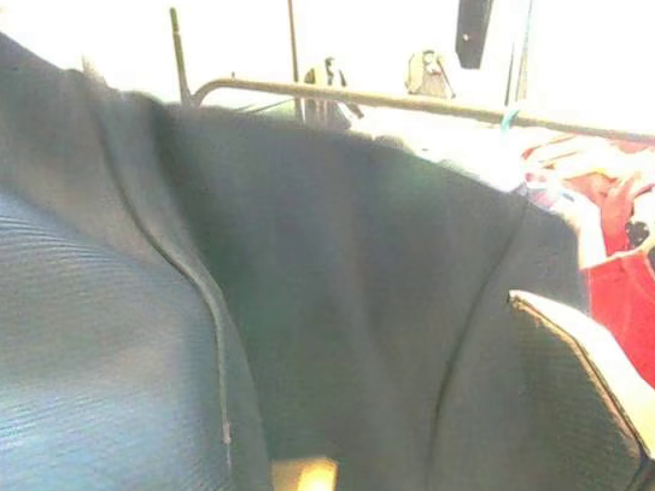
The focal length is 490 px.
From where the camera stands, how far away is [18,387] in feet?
0.236

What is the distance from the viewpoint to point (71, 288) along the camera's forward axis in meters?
0.081

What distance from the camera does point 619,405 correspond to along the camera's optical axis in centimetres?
7.1

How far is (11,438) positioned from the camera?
0.067 meters

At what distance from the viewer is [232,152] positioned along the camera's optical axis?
123 mm

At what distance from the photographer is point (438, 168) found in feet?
0.438

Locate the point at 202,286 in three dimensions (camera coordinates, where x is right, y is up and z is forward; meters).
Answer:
(-0.026, -0.008, 0.100)

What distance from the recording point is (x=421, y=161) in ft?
0.436

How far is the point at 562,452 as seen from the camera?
3.18 inches

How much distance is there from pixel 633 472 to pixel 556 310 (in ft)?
0.098

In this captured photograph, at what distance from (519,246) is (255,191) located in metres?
0.076

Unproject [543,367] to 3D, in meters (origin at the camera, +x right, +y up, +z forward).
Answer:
(0.039, -0.022, 0.089)

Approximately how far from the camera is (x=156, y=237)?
0.331 feet

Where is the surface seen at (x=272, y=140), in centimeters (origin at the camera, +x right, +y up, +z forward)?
(-1.5, 2.7, 12.7)
